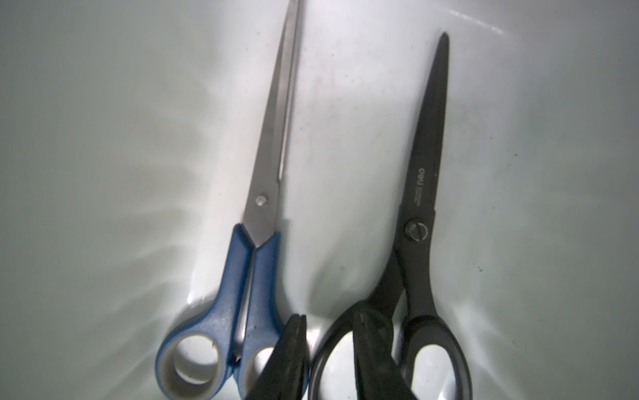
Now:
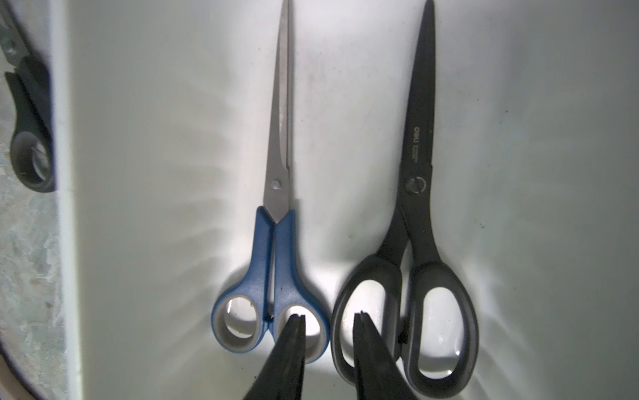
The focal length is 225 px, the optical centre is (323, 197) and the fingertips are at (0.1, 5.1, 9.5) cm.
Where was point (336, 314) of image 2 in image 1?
[316, 367]
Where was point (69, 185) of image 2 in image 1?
out of view
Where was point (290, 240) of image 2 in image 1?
[272, 269]
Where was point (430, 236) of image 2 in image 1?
[428, 288]
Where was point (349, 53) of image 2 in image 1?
[365, 62]
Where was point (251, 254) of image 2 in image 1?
[220, 282]
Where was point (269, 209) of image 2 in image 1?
[249, 229]
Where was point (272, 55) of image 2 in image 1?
[274, 44]
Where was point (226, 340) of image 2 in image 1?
[173, 389]
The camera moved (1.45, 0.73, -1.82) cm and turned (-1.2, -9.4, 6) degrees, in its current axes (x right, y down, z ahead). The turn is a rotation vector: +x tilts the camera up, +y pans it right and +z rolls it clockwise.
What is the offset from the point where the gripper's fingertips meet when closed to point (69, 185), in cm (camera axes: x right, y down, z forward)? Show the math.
Match in image 1: out of view, so can't triangulate
Depth: about 8.0 cm
Right of the camera = (x - centre x) * depth / focal length = (69 - 323) * 8.0 / 225 = -9.0 cm
Down from the camera = (y - centre y) * depth / focal length = (185 - 197) * 8.0 / 225 = -0.4 cm
Offset = (right, down, depth) - fingertips = (-9.0, -0.4, 8.0) - (0.1, 5.1, 9.5) = (-9.1, -5.5, -1.5) cm
Between the fingers? no
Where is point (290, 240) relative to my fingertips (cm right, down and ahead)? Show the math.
Match in image 1: (272, 269)
Lens distortion: small
With the camera's turn undone = (272, 269) rotated by (1.2, 9.4, -6) degrees = (317, 265)
Disparity in x = 317 - 290 = 27 px
Pixels from centre = 317 - 323 = -6 px
Depth = (focal length * move right - pixels from centre * move ahead) / disparity = (225 * 1.45 - (-6) * (-1.82)) / 27 = (326.25 - 10.92) / 27 = 315.33 / 27 = 11.7 cm
Right of the camera = (x - centre x) * depth / focal length = (290 - 323) * 11.7 / 225 = -1.7 cm
Down from the camera = (y - centre y) * depth / focal length = (240 - 197) * 11.7 / 225 = 2.2 cm
Offset = (right, down, depth) - fingertips = (-1.7, 2.2, 11.7) - (0.1, 5.1, 9.5) = (-1.8, -2.9, 2.2) cm
Between the fingers? no
